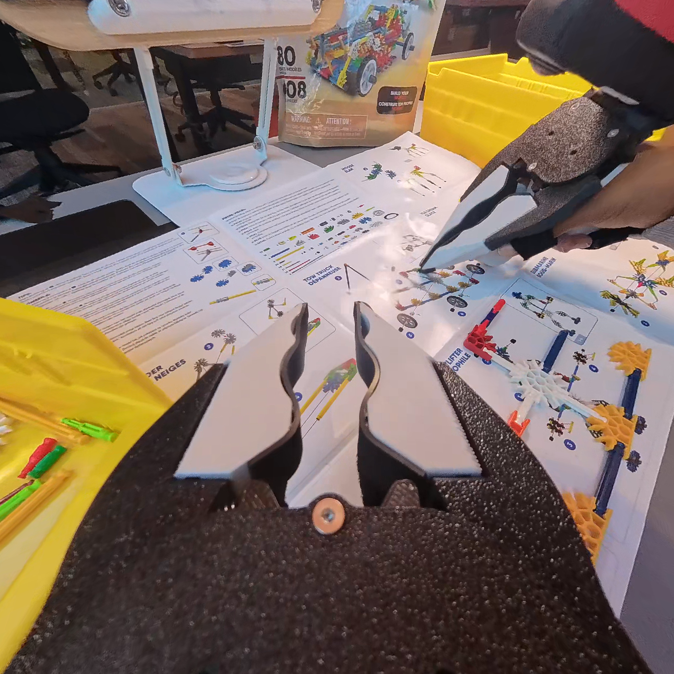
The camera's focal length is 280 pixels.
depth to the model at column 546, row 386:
203 mm.
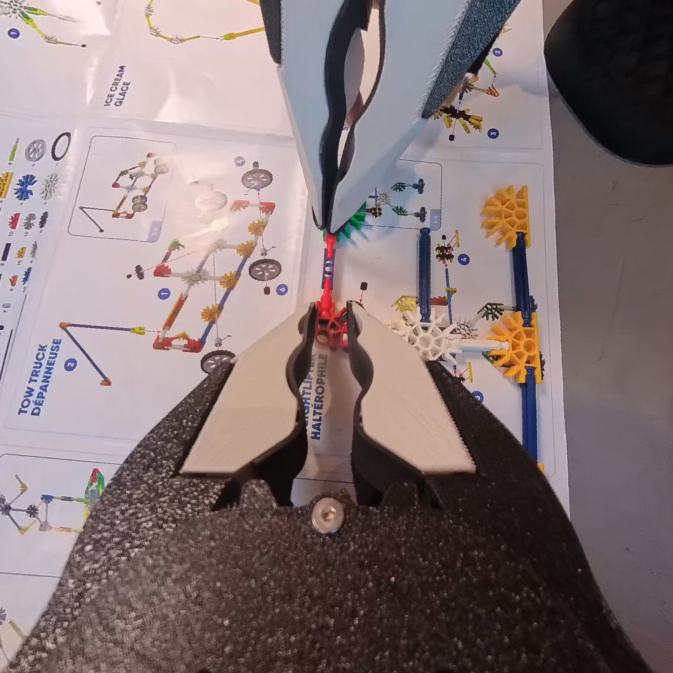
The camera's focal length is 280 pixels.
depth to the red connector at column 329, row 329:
150 mm.
